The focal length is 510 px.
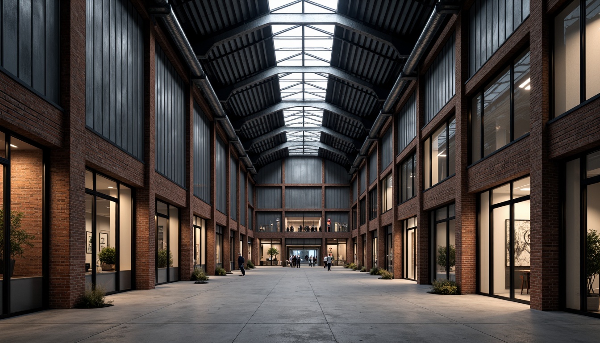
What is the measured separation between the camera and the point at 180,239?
28.0 meters

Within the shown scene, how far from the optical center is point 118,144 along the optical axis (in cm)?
1792

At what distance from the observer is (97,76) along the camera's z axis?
16.1 metres

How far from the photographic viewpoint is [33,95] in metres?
12.1

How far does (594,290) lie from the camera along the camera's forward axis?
1207cm

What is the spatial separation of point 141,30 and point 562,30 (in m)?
15.5

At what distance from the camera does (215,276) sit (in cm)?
3556

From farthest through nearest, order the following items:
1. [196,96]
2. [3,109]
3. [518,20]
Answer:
1. [196,96]
2. [518,20]
3. [3,109]

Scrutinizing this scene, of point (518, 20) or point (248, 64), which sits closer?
point (518, 20)

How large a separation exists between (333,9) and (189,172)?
38.6ft

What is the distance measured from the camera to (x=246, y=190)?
54.8 metres

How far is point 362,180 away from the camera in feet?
170

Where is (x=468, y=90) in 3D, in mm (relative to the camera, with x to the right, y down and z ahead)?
(6404, -3054, 19141)

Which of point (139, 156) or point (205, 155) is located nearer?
point (139, 156)

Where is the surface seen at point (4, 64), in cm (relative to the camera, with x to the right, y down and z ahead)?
(-643, -232, 1098)

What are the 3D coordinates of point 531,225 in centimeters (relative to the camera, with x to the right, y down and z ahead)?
(641, 150, 1401)

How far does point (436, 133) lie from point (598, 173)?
40.5 ft

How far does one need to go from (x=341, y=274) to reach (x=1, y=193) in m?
30.6

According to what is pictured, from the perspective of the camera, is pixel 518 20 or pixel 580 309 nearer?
pixel 580 309

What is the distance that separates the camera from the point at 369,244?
45.3m

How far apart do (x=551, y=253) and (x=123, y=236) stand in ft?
49.3

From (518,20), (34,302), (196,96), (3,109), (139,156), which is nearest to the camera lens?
(3,109)

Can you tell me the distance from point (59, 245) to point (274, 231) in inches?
1984
